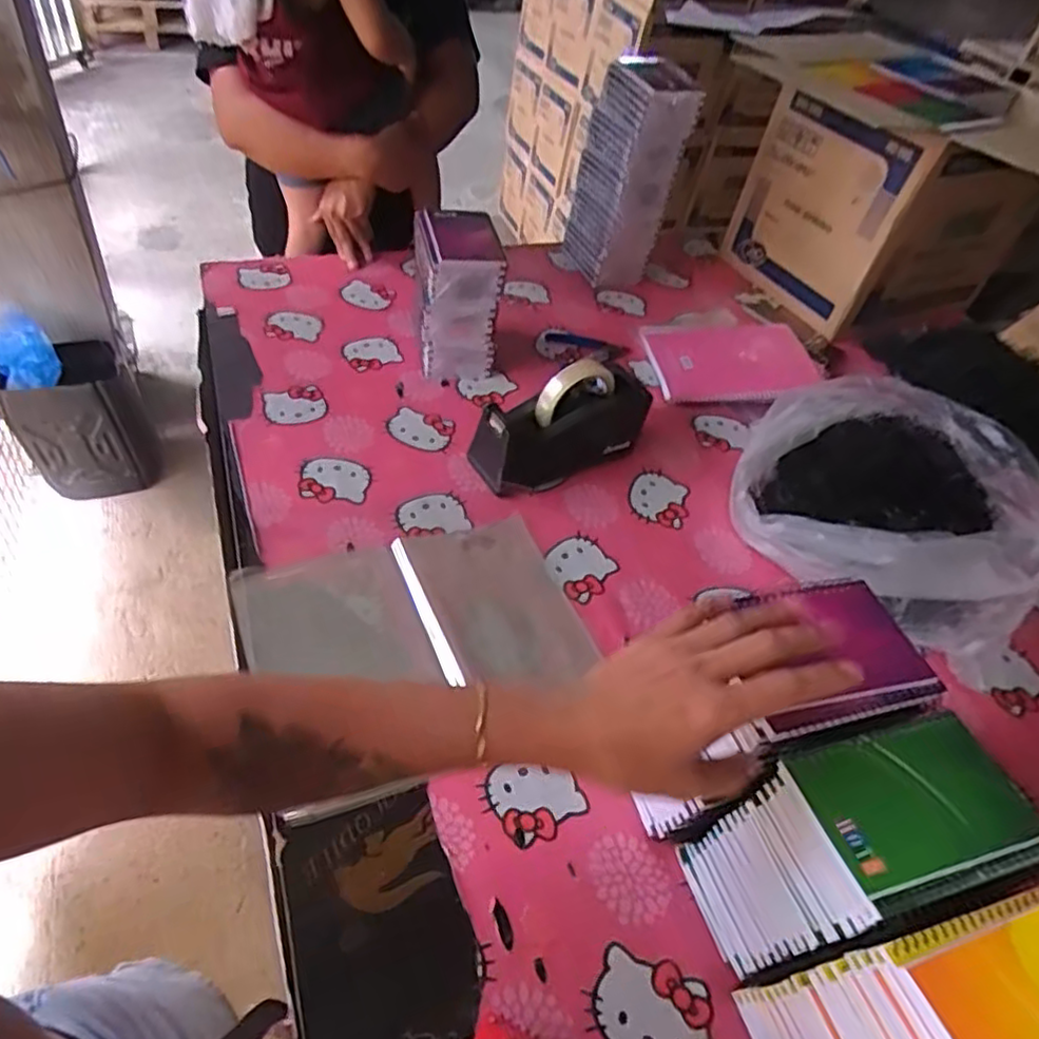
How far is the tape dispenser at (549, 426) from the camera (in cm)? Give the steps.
Endpoints: (474, 470), (644, 385)
Actual size ≈ 21.9 cm
Size in pixels = sqrt((644 - 474)^2 + (470 - 385)^2) = 190 px
Focal length ≈ 700 px
Distance = focal length * actual size / size in pixels = 700 * 21.9 / 190 = 80.7 cm
